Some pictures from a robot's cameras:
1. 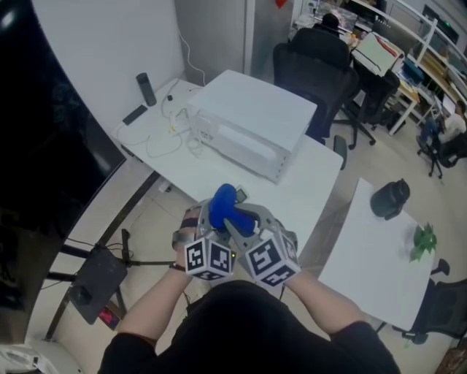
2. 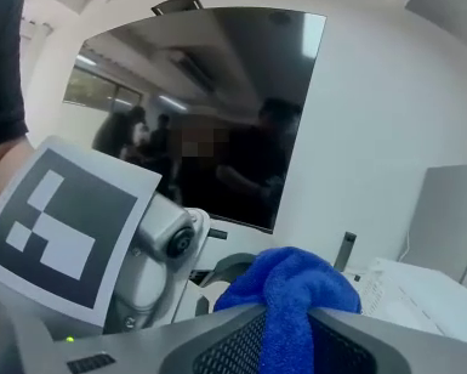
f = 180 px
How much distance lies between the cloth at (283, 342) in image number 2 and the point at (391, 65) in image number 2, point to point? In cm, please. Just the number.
139.2
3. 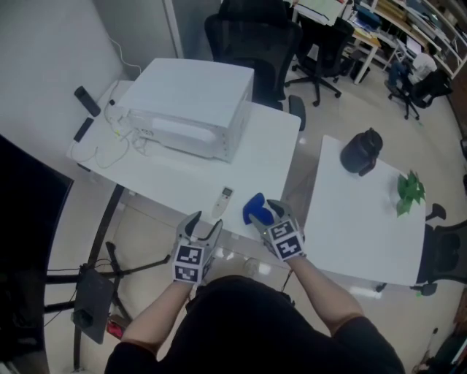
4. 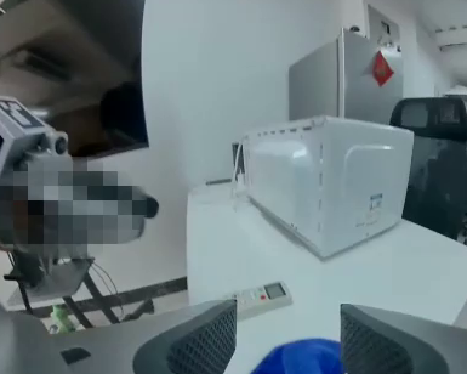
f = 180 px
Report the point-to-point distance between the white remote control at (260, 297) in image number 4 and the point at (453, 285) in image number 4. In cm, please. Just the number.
34.7
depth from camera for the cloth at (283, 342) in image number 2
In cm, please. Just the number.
7.9
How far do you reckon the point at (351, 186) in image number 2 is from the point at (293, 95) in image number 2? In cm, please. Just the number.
66.9
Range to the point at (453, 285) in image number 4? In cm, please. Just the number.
13.7
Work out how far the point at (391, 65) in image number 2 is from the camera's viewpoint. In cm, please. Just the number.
75.1
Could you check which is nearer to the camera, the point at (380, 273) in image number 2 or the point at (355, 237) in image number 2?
point at (380, 273) in image number 2
